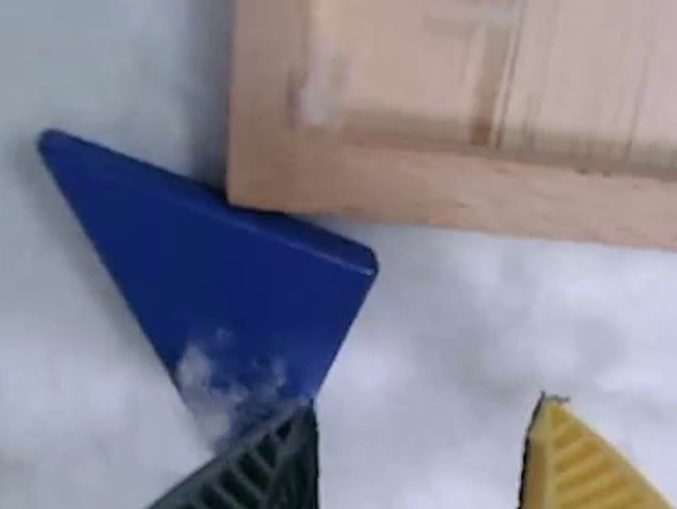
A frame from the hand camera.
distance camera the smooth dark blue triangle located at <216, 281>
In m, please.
Its depth is about 0.123 meters.

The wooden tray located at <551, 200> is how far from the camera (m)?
About 0.119 meters.

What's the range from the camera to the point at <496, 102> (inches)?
Depth: 4.6 inches.

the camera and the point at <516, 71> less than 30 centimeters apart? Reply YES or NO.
YES.

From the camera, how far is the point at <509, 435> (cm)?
It's about 13.7 centimeters away.

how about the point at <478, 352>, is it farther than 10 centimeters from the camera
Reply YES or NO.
YES.

